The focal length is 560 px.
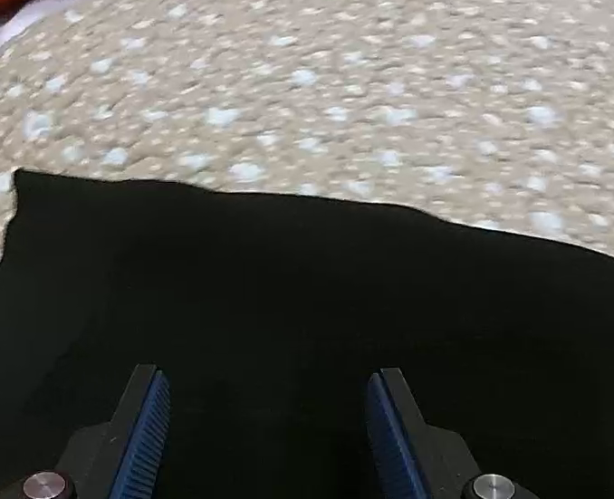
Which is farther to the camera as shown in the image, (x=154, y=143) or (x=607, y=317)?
(x=154, y=143)

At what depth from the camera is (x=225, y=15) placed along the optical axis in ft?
1.162

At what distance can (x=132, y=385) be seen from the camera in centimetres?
11.0

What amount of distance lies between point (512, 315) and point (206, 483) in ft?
0.377

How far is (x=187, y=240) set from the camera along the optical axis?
0.190 meters

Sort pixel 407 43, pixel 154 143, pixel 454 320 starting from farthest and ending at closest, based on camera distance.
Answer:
pixel 407 43, pixel 154 143, pixel 454 320

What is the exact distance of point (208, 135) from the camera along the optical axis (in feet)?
0.868

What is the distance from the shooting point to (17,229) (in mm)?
194

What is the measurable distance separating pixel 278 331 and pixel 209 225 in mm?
47

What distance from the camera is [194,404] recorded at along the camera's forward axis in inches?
6.19

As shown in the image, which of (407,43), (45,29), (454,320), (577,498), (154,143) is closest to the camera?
(577,498)

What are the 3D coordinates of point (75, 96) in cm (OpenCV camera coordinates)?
(-12.1, -8.1, 26.8)

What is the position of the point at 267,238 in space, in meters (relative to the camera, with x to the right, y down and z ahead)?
(-0.014, -0.004, 0.195)

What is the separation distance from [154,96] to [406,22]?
195 mm

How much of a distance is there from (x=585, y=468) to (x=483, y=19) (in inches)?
13.02

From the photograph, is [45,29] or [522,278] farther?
[45,29]

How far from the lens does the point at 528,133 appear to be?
0.970ft

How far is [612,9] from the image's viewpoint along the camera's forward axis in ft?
1.465

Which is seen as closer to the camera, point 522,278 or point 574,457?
point 574,457

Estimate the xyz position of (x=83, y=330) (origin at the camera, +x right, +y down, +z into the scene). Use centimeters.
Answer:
(-7.3, 2.7, 17.1)

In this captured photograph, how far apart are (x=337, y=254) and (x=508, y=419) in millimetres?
81

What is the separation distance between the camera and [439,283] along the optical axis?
7.48 inches

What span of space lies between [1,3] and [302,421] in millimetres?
362
